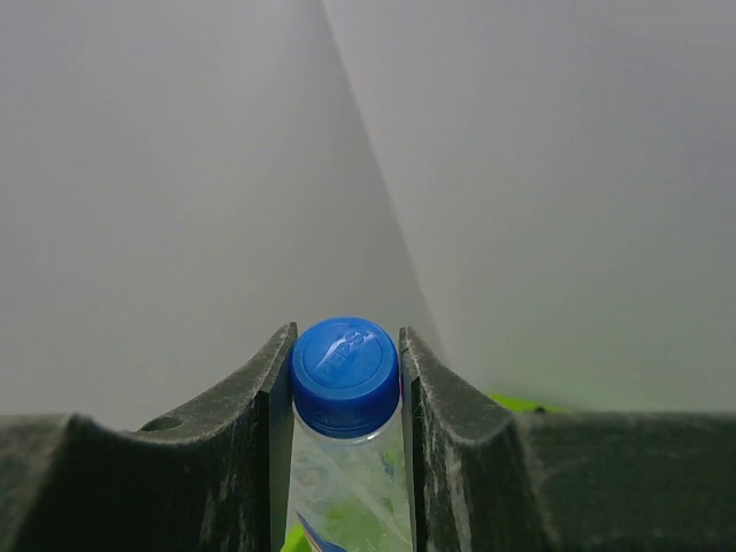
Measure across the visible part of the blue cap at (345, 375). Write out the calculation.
Real span ≈ 3.4 cm
Opposite edges: (345, 317), (345, 437)
Span in pixels = 437 - 317 = 120 px
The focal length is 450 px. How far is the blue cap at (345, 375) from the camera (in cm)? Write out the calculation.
Distance = focal length × real span / span in pixels = 450 × 3.4 / 120 = 12.8 cm
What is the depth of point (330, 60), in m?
0.509
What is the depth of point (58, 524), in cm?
3.7
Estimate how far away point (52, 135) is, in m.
0.367
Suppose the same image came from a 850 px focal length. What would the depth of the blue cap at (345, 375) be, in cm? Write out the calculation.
Distance = focal length × real span / span in pixels = 850 × 3.4 / 120 = 24.1 cm
